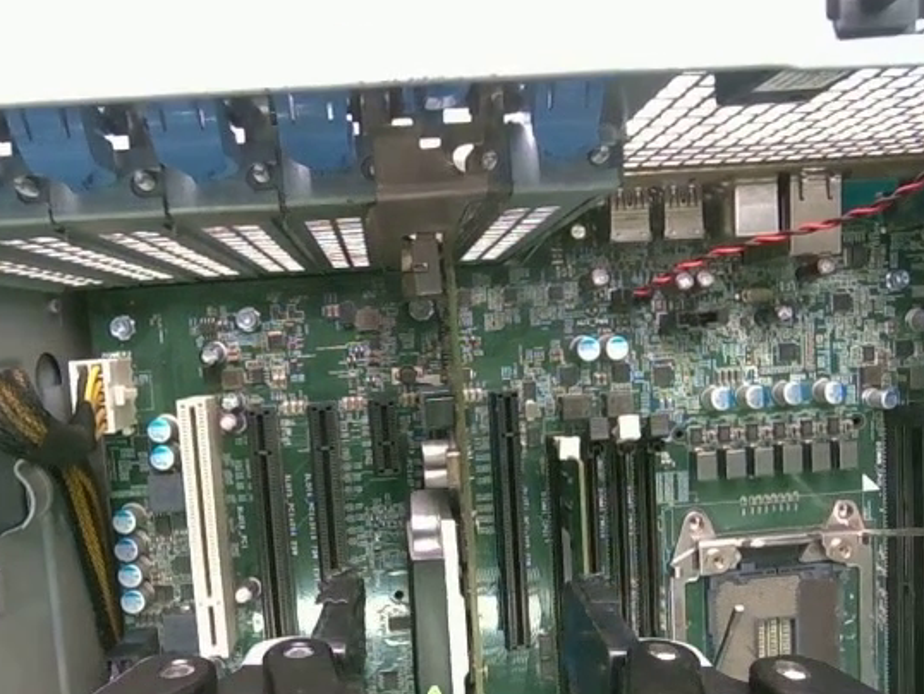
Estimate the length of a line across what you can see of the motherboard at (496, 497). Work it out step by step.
Physical size ≈ 27.2 cm
Edges: (119, 538), (888, 456)
Size in the image = √((888 − 119)² + (538 − 456)²) = 773 px
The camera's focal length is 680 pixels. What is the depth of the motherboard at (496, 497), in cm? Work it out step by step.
Distance = focal length × physical size ÷ size in the image = 680 × 27.2 ÷ 773 = 23.9 cm
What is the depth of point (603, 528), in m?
0.237
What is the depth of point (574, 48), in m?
0.081
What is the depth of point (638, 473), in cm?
23.3
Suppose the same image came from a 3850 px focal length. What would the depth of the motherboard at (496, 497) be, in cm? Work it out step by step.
Distance = focal length × physical size ÷ size in the image = 3850 × 27.2 ÷ 773 = 135.5 cm
